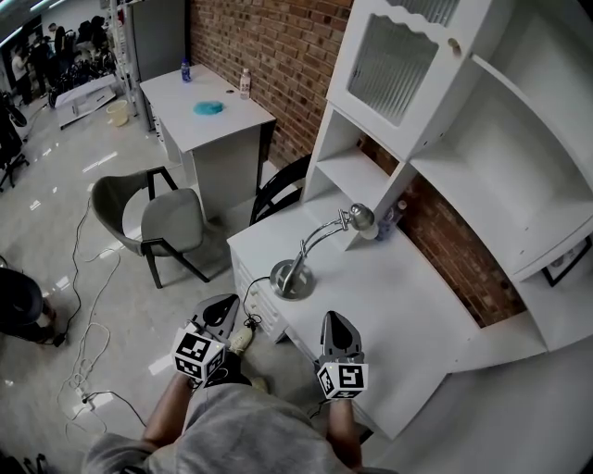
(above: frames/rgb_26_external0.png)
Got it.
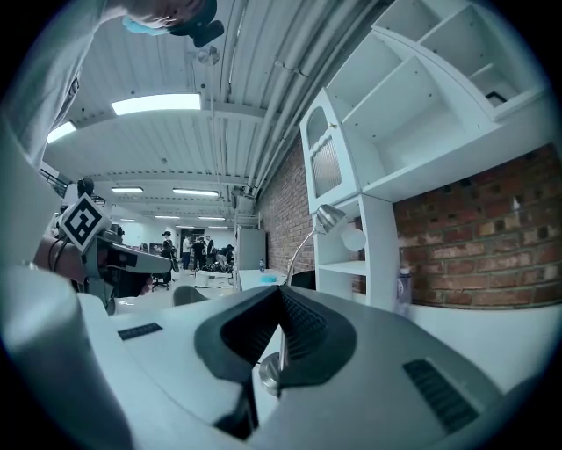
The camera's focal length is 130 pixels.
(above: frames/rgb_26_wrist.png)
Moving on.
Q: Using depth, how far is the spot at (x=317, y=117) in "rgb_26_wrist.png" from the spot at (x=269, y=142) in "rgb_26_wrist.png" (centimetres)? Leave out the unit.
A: 141
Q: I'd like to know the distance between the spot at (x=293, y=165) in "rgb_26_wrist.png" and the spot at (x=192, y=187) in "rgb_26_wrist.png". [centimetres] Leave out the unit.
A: 299
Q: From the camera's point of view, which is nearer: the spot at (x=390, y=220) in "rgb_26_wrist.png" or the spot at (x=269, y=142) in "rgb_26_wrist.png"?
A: spot at (x=390, y=220) in "rgb_26_wrist.png"
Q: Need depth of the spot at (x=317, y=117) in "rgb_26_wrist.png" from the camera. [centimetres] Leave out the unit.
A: 59
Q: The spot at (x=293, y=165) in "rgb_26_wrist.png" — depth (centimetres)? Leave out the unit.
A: 162
